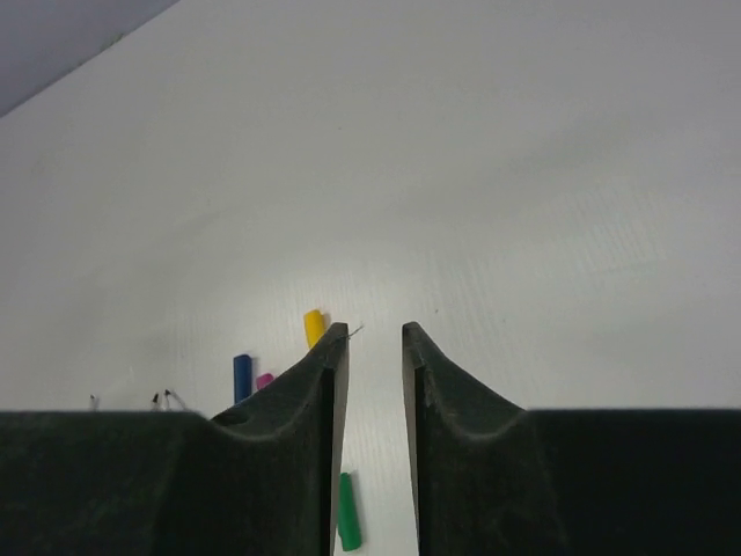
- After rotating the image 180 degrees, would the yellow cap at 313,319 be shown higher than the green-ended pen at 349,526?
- No
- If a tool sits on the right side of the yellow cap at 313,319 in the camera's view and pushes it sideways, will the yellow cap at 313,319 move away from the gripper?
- Yes
